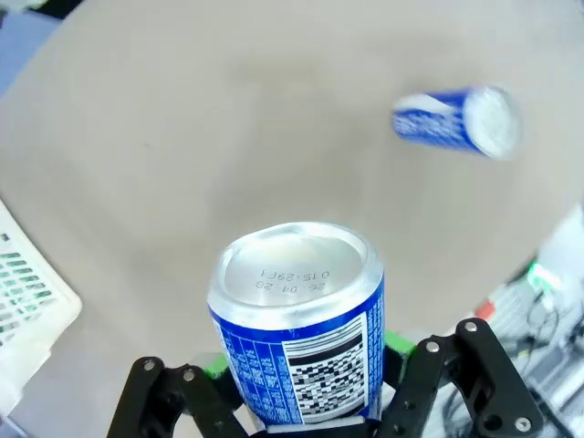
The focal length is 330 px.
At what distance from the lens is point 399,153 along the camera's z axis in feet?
1.066

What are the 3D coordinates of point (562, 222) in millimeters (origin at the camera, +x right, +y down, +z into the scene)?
(408, -3, 381)

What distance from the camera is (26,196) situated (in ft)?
0.951

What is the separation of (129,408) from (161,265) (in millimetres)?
265

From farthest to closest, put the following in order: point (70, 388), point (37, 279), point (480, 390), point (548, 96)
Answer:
point (70, 388) → point (548, 96) → point (37, 279) → point (480, 390)

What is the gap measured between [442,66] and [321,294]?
1.056 ft

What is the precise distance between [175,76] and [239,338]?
0.273m

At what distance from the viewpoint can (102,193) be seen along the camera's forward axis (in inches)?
11.91

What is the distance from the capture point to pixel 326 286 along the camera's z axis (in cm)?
8.9

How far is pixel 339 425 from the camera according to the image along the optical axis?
0.087 m

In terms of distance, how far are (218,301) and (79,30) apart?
334 mm

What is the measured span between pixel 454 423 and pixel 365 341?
842 millimetres

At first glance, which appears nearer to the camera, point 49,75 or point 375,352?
point 375,352

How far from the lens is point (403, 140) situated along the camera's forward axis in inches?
12.66

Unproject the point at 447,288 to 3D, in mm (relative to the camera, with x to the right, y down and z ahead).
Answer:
(197, 82, 383)

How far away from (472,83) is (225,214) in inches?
12.00

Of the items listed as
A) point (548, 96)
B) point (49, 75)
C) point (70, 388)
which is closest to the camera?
point (49, 75)

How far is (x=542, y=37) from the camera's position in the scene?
0.296 meters

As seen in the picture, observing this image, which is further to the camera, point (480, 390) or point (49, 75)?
point (49, 75)

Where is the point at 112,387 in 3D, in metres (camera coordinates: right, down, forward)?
(-0.248, 0.226, 0.374)

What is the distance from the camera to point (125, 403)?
0.084 meters

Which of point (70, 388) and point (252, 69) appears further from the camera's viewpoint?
point (70, 388)

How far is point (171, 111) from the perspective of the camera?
0.288 m
